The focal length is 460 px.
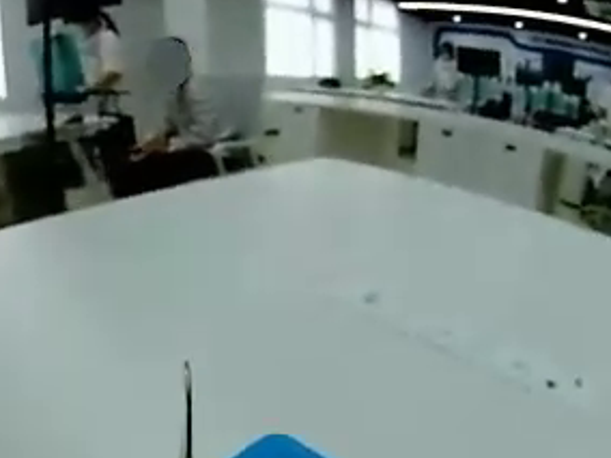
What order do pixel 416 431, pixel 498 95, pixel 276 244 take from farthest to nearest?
pixel 498 95
pixel 276 244
pixel 416 431

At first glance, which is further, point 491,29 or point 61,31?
point 491,29

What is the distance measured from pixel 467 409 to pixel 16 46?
4703 mm

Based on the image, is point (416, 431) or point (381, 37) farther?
point (381, 37)

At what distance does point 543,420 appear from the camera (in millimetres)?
290

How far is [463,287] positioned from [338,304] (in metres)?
0.159

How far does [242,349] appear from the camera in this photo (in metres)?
0.350

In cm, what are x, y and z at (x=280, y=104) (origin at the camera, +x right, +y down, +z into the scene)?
(-15.6, -93.2, 333.9)

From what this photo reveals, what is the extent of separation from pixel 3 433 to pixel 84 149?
6.886ft

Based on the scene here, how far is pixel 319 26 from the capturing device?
5758 mm

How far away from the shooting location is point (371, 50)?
602.1 centimetres

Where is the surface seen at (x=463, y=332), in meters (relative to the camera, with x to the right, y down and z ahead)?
(0.151, 0.091, 0.401)

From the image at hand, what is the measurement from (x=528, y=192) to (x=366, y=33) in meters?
4.444

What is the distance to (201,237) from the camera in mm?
572

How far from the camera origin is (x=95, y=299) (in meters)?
0.398

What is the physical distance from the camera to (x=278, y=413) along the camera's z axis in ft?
0.936

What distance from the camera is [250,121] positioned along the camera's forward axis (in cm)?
252.1

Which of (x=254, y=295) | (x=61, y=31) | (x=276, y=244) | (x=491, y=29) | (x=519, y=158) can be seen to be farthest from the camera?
(x=491, y=29)

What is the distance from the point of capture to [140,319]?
378mm

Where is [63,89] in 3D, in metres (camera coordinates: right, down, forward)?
(-0.898, -0.564, 1.520)

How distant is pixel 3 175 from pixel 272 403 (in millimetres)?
2563

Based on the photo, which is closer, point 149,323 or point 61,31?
point 149,323

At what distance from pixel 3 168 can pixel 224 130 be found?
1.290m
